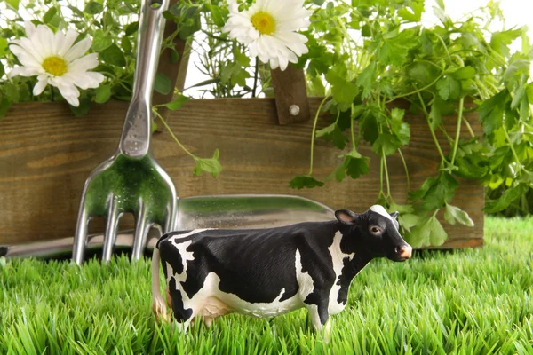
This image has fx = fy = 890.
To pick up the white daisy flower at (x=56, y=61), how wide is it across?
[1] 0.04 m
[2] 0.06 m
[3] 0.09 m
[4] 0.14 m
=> 2
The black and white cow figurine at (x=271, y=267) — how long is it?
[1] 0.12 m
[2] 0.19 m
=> 1
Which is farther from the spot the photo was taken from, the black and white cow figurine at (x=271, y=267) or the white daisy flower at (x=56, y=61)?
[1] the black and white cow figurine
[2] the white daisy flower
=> 2
